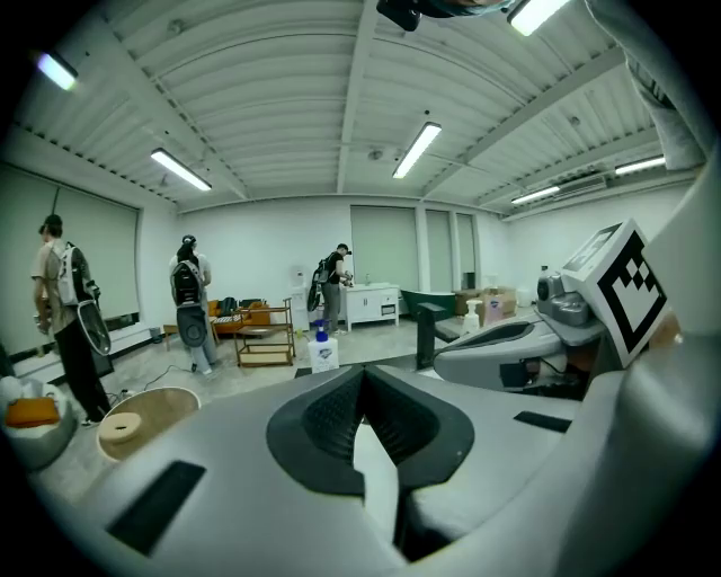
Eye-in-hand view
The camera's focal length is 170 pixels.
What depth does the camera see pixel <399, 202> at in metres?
3.79

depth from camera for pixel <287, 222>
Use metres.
3.34

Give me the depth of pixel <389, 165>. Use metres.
2.68

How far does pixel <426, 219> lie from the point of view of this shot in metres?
4.05

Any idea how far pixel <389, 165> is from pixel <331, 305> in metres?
2.70

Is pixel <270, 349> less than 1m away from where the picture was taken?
no

